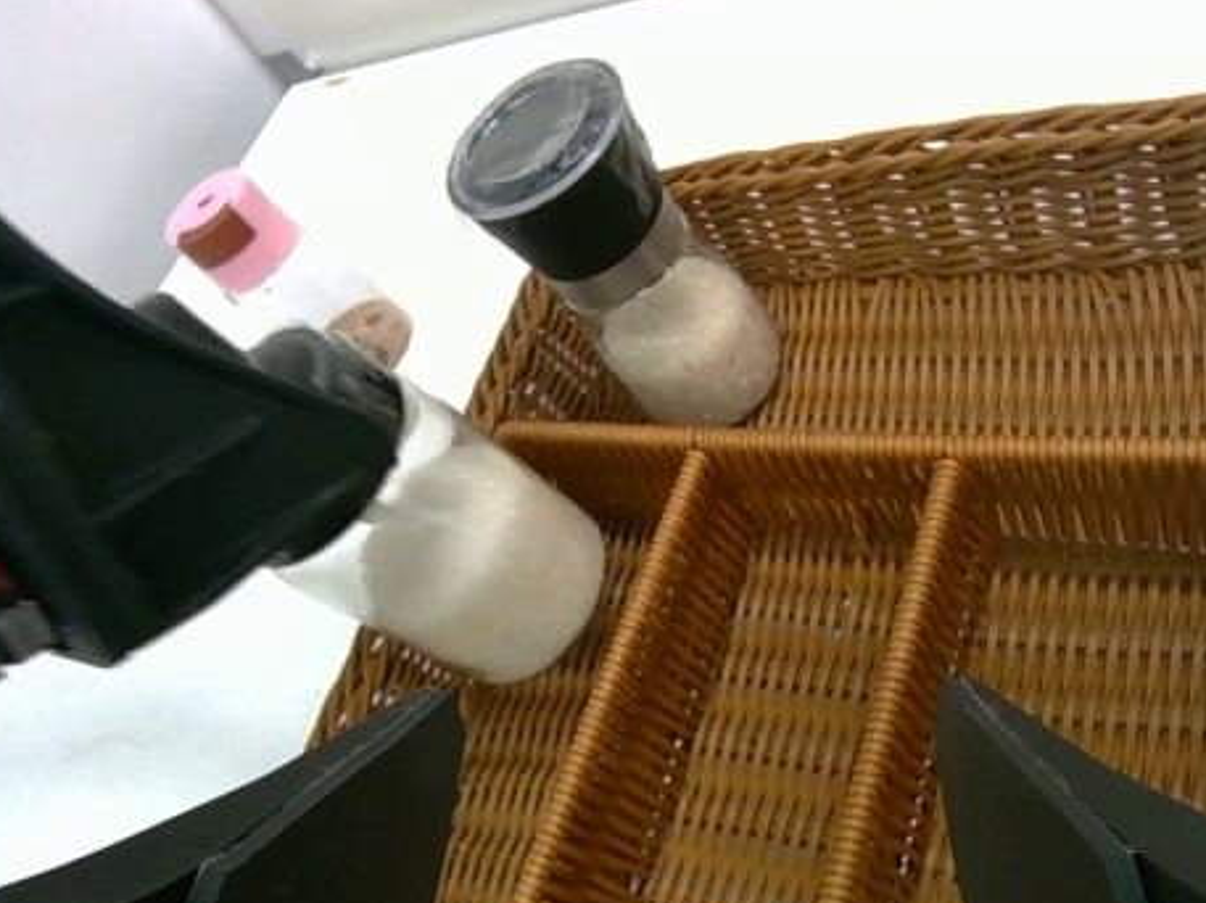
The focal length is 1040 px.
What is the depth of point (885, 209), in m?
0.374
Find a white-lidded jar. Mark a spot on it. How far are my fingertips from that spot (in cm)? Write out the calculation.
Where the fingertips would meet: pixel (695, 706), depth ≈ 14.9 cm
White-lidded jar: pixel (471, 561), depth ≈ 28.7 cm
Ahead = object depth - fingertip depth = 28.7 - 14.9 = 13.8 cm
Right of the fingertips ≈ -6.7 cm
Down from the fingertips ≈ -2.2 cm
Total distance = sqrt(ahead^2 + right^2 + down^2) = sqrt(13.8^2 + (-6.7)^2 + (-2.2)^2) = 15.5 cm
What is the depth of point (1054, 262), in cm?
36.3
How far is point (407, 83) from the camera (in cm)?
68.4
